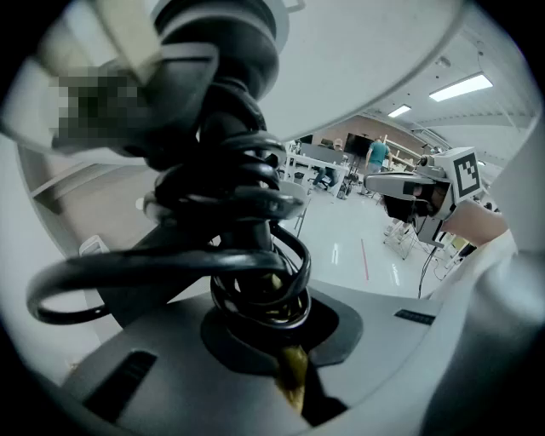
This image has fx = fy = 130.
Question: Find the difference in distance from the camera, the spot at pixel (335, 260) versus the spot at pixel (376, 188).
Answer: by 1.32 m

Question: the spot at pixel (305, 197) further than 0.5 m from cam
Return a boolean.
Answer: true

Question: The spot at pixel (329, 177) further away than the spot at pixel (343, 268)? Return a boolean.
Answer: true

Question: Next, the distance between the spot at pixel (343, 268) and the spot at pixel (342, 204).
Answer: Looks like 1.74 m.

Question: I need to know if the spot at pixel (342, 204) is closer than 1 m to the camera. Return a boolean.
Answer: false

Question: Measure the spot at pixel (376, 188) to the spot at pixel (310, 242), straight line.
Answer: Looks like 1.63 m.

